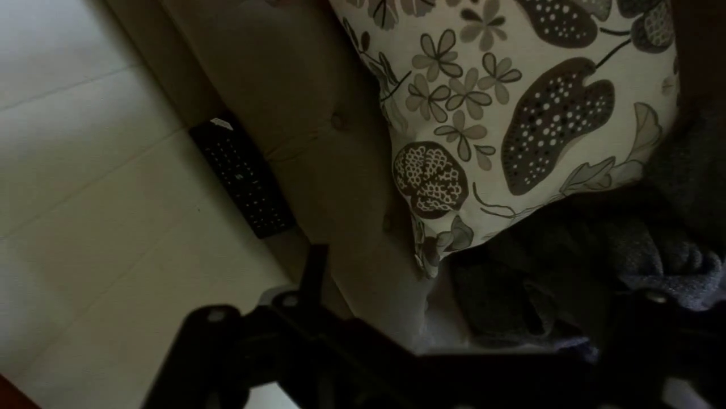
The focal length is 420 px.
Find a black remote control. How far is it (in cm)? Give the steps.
Position in the image: (243, 178)
Opposite edges: (209, 120), (282, 232)
Size in the image = sqrt((282 - 209)^2 + (232 - 120)^2) = 134 px
True size ≈ 15.8 cm
Depth = focal length * true size / size in the image = 420 * 15.8 / 134 = 49.5 cm
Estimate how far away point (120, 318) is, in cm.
38.0
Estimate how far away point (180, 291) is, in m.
0.448
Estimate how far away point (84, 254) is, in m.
0.367
